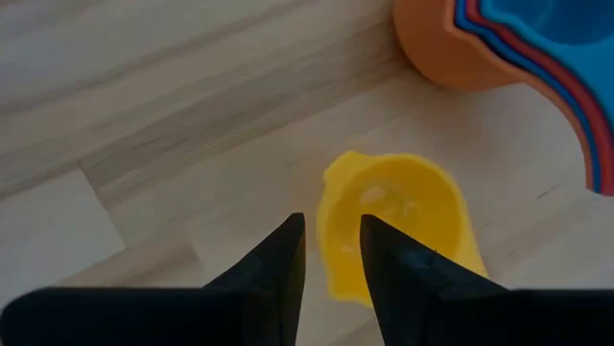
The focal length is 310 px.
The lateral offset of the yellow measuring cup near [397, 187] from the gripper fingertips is 32 mm right.
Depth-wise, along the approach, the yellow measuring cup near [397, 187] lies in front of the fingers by 41 mm.
